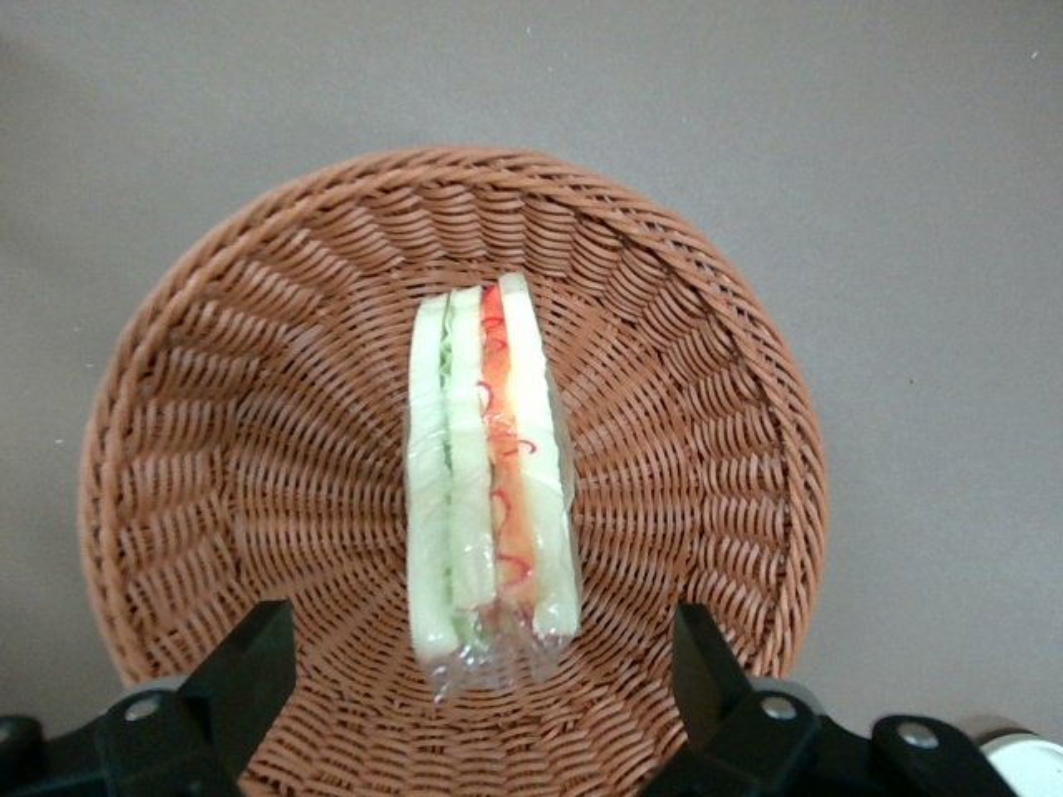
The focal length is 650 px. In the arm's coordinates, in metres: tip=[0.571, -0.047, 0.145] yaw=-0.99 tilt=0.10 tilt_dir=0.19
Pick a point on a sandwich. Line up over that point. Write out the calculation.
Sandwich: at (492, 474)
Going straight down, the gripper lands at: (489, 593)
Offset right in the image ≈ 0.000 m
Offset up in the image ≈ 0.030 m
Image right, in the arm's axes = (cos(yaw), sin(yaw)) = (cos(-0.99), sin(-0.99)) = (0.549, -0.836)
Image up, in the arm's axes = (-sin(yaw), cos(yaw)) = (0.836, 0.549)
Move = offset right × image right + offset up × image up = 0.000 × (0.549, -0.836) + 0.030 × (0.836, 0.549) = (0.025, 0.016) m
New position = tip + move = (0.571, -0.047) + (0.025, 0.016) = (0.596, -0.031) m
Length of the move = √(0.025² + 0.016²) = 0.030 m
Lined up to begin with (within 0.02 m)? 0.030 ≥ 0.02, so no
